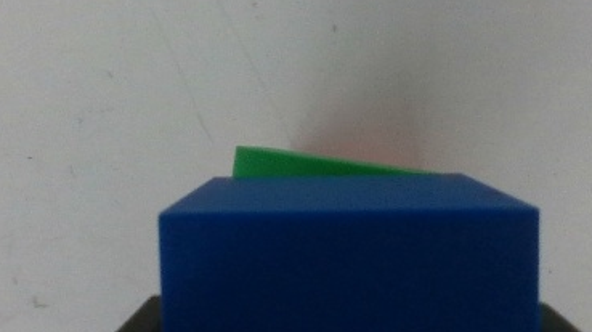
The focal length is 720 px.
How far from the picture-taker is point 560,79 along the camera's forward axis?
9.96 inches

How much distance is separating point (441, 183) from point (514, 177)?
0.127 metres

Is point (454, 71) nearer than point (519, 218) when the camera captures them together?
No

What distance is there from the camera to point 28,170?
10.07 inches

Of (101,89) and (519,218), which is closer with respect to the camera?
(519,218)

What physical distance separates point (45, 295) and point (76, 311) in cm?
1.2

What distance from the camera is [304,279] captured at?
10.4 cm

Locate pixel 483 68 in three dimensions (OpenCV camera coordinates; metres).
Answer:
(0.065, -0.034, 0.254)

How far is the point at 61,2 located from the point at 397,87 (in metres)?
0.123

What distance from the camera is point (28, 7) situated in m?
0.259

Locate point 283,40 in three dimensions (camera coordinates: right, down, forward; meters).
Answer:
(-0.005, -0.044, 0.257)

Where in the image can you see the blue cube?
(348,313)

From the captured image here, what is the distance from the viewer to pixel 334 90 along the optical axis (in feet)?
0.837

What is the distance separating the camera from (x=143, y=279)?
9.98 inches

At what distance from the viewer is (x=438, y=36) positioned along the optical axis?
0.255m

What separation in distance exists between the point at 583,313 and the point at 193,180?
14.2 centimetres

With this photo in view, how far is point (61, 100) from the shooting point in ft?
0.843
